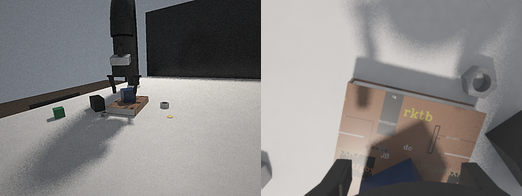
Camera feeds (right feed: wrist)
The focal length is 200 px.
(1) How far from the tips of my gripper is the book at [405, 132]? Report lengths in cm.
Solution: 4.6 cm from the fingertips.
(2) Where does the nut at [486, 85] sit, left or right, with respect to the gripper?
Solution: Right, that's it.
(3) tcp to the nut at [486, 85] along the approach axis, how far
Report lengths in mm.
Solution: The nut at [486, 85] is 66 mm ahead.
